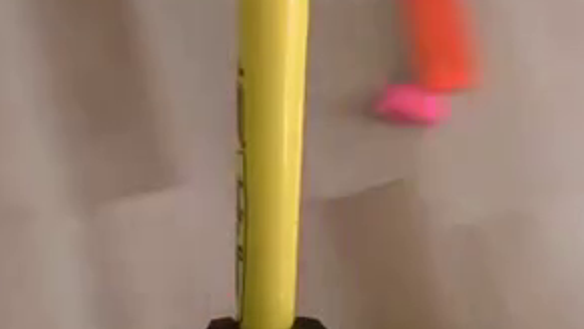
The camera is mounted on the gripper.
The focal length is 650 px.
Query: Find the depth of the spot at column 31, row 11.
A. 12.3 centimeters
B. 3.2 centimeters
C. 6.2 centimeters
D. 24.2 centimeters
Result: D
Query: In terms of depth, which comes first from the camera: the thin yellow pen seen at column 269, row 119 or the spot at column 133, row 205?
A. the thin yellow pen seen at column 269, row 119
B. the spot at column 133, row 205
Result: A
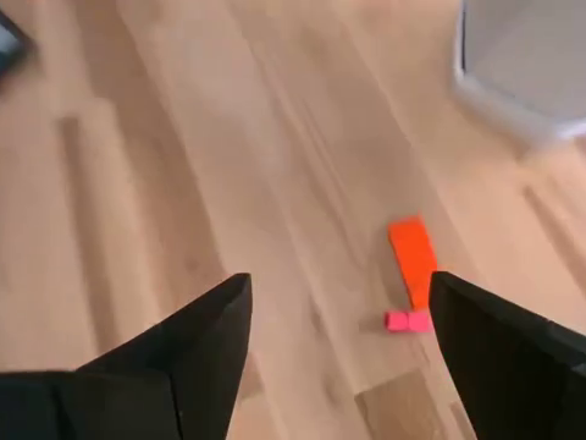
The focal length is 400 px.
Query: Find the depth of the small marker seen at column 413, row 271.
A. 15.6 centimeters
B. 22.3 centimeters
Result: B
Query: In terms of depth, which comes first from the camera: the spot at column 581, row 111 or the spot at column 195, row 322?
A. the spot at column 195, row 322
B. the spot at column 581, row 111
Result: A
